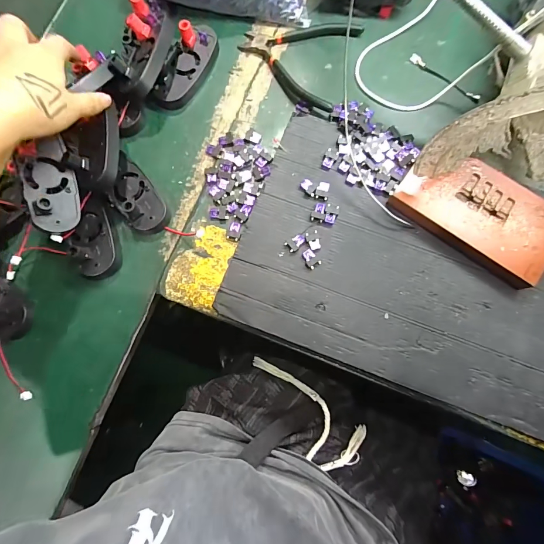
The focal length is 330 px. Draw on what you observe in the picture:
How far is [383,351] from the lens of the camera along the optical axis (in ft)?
1.13

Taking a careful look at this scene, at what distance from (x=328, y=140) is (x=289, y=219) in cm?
10.8

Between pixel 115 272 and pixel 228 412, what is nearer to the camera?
pixel 115 272

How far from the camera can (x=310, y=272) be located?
363mm

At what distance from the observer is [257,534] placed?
0.32 metres

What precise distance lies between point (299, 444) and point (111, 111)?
0.45 meters

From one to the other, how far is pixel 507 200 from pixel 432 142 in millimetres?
133

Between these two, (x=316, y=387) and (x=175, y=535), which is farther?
(x=316, y=387)

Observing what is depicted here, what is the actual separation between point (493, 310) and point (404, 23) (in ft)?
1.21

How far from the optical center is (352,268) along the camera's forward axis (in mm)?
363

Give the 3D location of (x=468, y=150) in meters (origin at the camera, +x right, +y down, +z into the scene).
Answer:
(0.208, -0.128, 0.347)

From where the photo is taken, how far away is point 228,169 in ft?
1.26

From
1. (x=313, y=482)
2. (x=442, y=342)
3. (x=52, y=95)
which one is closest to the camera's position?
(x=52, y=95)

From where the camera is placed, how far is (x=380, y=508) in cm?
41.4

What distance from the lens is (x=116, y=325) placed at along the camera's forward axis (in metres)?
0.36

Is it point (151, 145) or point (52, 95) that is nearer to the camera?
point (52, 95)

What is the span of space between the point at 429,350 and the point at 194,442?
0.30 metres

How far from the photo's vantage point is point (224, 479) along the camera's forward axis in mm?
323

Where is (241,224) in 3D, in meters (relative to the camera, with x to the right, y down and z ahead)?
(-0.035, -0.054, 0.374)

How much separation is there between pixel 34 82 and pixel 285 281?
28.1cm

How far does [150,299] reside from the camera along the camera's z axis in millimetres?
368

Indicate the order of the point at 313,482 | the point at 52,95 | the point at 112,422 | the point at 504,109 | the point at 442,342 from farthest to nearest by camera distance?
the point at 112,422 → the point at 313,482 → the point at 442,342 → the point at 52,95 → the point at 504,109

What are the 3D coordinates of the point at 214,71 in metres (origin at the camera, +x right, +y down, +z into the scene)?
(-0.073, -0.256, 0.419)
